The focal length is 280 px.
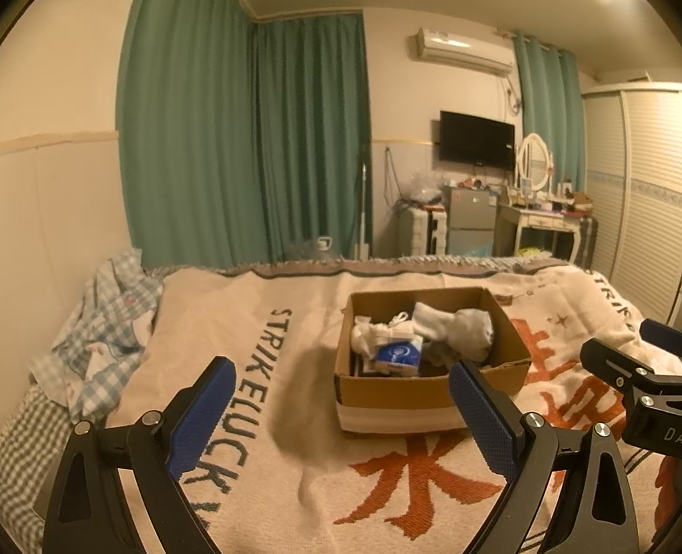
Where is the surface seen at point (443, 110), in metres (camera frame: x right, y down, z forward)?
(0.843, -1.376, 1.875)

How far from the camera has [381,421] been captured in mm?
269

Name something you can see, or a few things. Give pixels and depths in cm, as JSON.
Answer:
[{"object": "blue-and-white tissue pack", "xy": [397, 355], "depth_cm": 32.4}, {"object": "cardboard box", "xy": [388, 394], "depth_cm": 25.1}, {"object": "crumpled blue checked cloth", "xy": [104, 333], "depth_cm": 33.4}]

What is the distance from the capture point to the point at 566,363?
0.34 m

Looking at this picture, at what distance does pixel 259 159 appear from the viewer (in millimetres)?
2024

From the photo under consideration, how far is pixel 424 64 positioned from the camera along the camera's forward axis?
1743 millimetres

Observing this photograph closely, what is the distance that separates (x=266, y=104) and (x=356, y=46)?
3.018ft

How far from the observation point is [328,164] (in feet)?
6.98

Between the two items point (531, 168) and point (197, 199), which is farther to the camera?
point (531, 168)

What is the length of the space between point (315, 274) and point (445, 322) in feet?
1.24

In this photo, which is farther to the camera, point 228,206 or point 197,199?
point 228,206

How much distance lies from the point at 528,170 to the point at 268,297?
2.46 metres

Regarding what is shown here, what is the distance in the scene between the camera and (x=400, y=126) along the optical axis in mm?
1968

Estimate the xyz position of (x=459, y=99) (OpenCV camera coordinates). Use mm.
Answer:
(985, -1491, 1823)

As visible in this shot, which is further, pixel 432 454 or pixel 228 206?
pixel 228 206

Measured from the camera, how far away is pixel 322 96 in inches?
74.65

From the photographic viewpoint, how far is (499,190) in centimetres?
203.0

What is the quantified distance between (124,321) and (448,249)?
1.95 m
